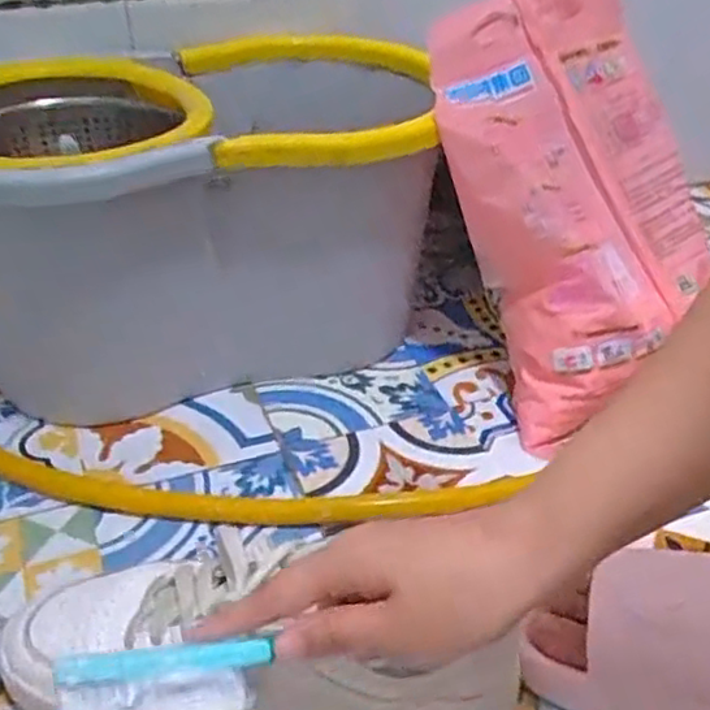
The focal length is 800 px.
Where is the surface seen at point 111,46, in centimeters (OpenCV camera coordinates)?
(-21.4, -27.1, 71.5)

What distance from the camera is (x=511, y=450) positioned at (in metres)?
0.629

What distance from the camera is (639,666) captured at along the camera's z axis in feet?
1.494

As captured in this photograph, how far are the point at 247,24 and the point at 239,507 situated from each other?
44.0 centimetres

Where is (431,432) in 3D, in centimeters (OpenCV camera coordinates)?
(6.2, 6.3, 65.0)

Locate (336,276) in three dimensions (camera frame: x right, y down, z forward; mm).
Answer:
(-17, -69, 705)

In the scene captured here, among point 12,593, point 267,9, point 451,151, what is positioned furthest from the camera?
point 267,9

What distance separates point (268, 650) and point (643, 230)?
484mm

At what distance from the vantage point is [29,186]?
505 millimetres

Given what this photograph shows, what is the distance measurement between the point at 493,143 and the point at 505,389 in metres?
0.211

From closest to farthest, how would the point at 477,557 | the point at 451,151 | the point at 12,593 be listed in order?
the point at 477,557 → the point at 12,593 → the point at 451,151

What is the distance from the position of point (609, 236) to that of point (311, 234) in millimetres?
237

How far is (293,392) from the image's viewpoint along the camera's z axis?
686mm

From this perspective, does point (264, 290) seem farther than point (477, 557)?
Yes

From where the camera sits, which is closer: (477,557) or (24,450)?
(477,557)

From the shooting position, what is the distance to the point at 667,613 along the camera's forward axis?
45.9 cm

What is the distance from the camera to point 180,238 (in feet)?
1.961

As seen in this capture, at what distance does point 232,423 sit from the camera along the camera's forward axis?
0.656 m

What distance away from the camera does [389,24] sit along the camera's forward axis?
811mm

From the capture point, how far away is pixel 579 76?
66.5cm

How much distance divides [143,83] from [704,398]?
524 millimetres

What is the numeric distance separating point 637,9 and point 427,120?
430 mm

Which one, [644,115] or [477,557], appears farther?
[644,115]
